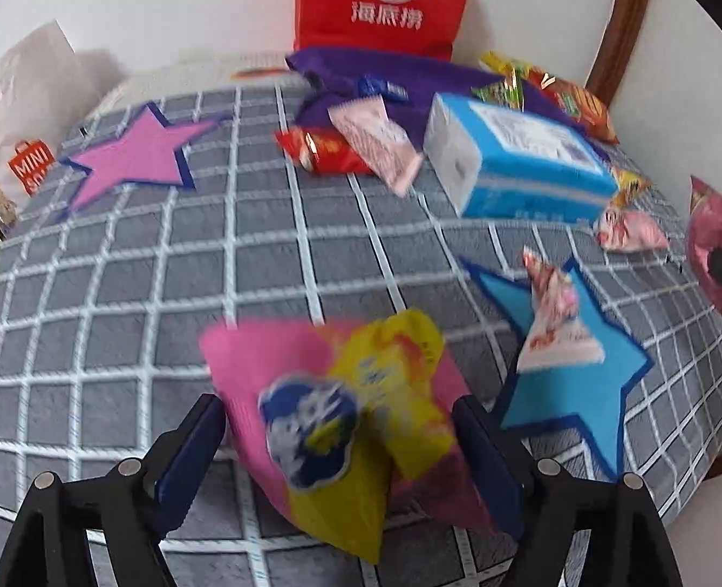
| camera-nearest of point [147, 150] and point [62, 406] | Point [62, 406]. |
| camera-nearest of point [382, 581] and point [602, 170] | Point [382, 581]. |
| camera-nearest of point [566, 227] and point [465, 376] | Point [465, 376]. |
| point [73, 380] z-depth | 114mm. |
